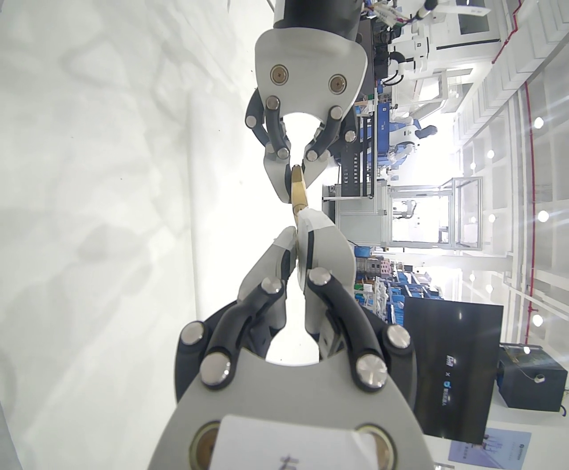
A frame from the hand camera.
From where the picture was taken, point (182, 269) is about 198 mm away.
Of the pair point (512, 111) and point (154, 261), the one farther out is point (512, 111).
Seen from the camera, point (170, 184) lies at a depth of 185 mm.
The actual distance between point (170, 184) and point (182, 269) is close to 80 mm.
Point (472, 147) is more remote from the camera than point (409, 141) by 1932 mm.
